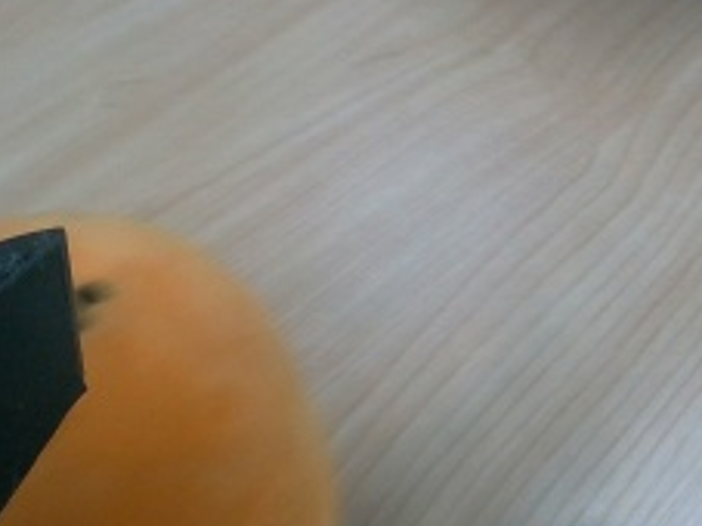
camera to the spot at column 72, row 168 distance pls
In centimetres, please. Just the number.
25.0
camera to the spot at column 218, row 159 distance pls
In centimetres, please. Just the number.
25.0
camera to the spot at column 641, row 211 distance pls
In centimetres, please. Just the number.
23.6
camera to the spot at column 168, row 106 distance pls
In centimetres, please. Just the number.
26.4
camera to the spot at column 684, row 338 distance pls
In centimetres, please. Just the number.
21.1
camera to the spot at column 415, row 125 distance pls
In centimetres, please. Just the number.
25.7
